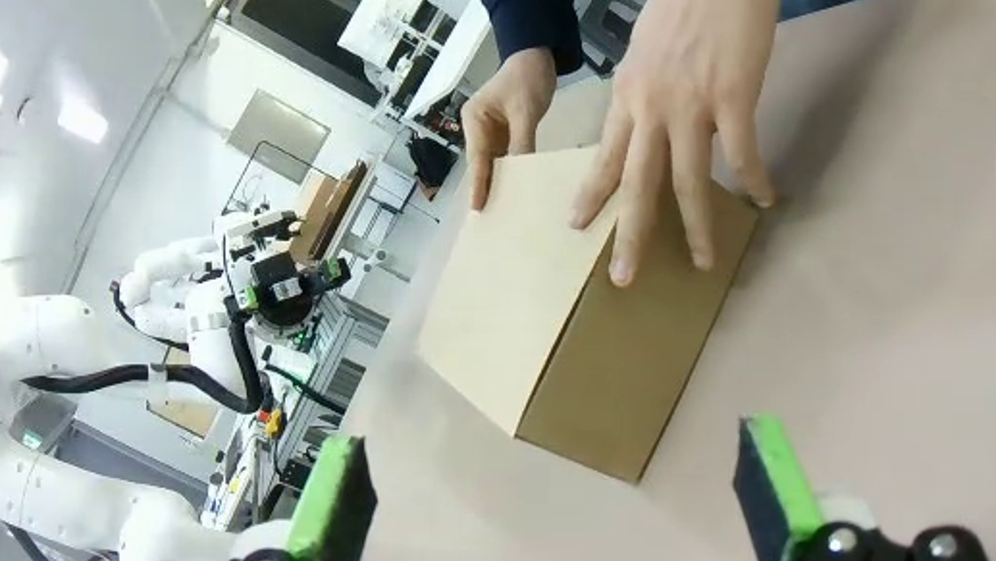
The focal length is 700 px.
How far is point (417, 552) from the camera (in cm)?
60.1
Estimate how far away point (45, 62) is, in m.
2.896
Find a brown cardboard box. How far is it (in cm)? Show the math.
Pixel: (573, 361)
Edges: (518, 435), (616, 209)
Apparent size = √((616 − 518)² + (435 − 209)²) = 246 px
Real size ≈ 13.5 cm
Distance from the camera = focal length × real size ÷ apparent size = 700 × 13.5 ÷ 246 = 38.4 cm
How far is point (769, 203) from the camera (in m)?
0.372
